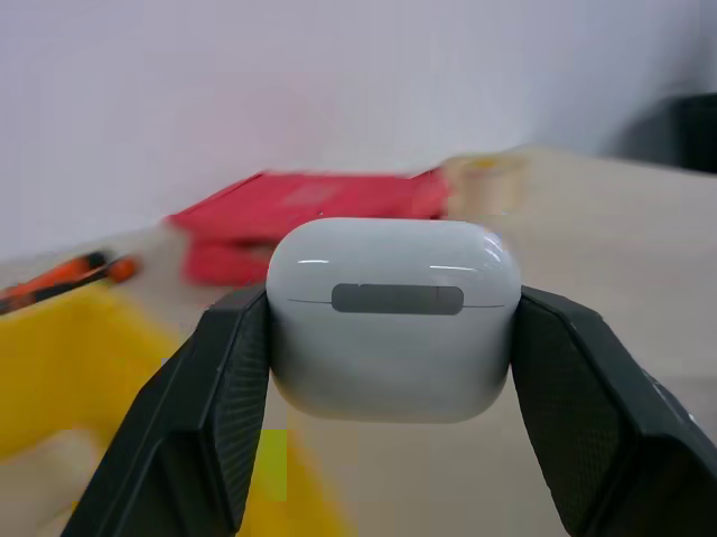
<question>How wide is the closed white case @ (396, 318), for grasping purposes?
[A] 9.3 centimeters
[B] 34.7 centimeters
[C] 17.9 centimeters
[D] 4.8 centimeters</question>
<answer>[D]</answer>
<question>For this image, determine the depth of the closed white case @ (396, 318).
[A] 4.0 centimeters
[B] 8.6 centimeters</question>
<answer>[B]</answer>
